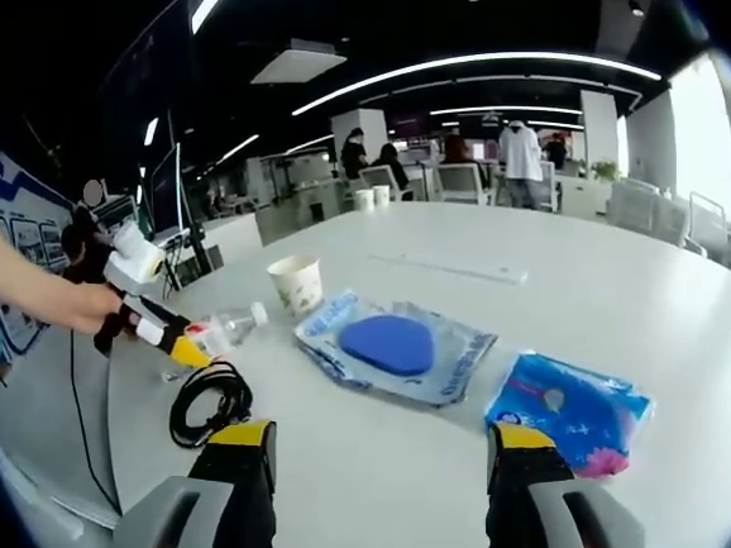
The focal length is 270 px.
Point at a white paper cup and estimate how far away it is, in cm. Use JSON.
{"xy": [296, 287], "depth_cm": 32.4}
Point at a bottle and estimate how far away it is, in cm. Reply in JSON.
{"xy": [220, 332], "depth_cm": 29.2}
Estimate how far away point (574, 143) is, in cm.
343.0
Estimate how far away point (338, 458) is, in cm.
18.1
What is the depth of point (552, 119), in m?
3.534
